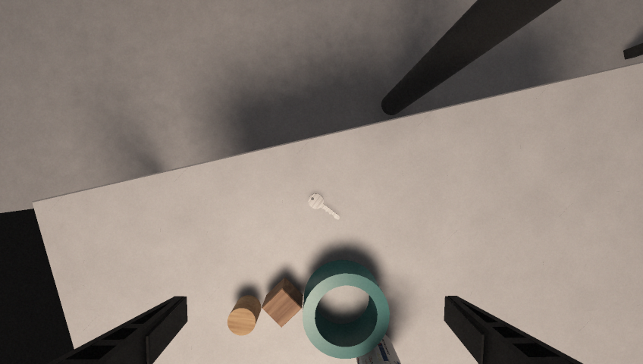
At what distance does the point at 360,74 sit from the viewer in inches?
43.89

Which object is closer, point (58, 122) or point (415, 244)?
point (415, 244)

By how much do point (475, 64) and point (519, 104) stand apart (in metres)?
0.950

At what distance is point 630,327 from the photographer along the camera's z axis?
0.377 metres

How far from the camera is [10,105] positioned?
107.9cm

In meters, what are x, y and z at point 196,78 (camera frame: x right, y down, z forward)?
(-0.527, -0.435, 1.096)

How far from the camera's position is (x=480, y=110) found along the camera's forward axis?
35.7 cm

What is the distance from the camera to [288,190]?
13.95 inches

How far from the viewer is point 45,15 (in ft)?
3.504

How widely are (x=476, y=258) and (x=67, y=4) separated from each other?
5.469 feet

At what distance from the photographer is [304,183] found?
35.5 centimetres

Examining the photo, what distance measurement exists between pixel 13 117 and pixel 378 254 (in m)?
1.580

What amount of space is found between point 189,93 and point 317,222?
1015 mm

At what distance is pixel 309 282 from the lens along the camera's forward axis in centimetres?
34.5

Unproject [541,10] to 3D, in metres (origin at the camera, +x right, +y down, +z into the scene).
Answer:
(0.332, -0.258, 0.393)

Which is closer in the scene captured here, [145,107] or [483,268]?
[483,268]

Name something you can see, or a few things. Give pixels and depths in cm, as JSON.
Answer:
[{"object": "key", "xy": [319, 204], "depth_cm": 35.3}, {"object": "cylinder", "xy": [244, 315], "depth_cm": 32.5}, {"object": "cube", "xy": [283, 302], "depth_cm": 32.4}]

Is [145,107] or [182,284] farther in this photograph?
[145,107]
